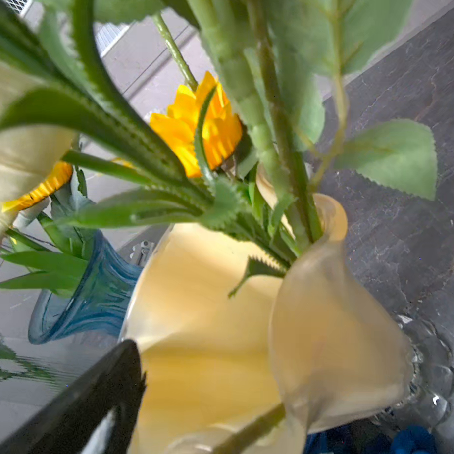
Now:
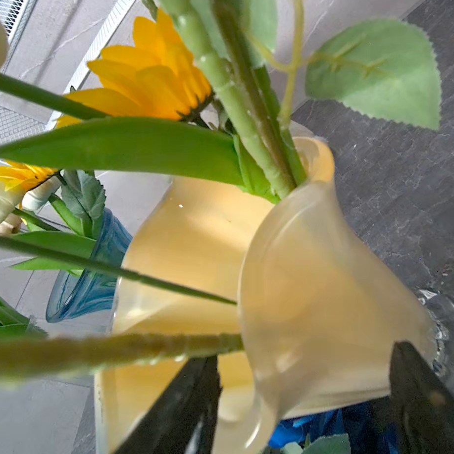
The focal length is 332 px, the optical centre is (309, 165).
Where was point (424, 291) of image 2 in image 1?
[401, 317]
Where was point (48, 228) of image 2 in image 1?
[37, 248]
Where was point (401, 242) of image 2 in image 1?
[380, 269]
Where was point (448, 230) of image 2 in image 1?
[424, 260]
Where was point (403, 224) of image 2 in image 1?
[382, 251]
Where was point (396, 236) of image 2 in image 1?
[376, 263]
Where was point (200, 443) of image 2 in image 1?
on the gripper
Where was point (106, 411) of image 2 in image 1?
hidden
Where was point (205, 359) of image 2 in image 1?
on the gripper
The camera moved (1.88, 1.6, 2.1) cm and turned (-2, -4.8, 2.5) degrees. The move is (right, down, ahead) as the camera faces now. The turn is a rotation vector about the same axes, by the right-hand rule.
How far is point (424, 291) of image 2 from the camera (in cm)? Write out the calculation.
Same point in image 1: (401, 317)
Lens distortion: small, but non-square pixels can throw off triangulation
Depth by eye ≈ 29.4 cm
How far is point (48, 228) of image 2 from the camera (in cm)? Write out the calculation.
Same point in image 1: (37, 248)
Lens distortion: small, but non-square pixels can throw off triangulation
Depth by eye ≈ 29.1 cm
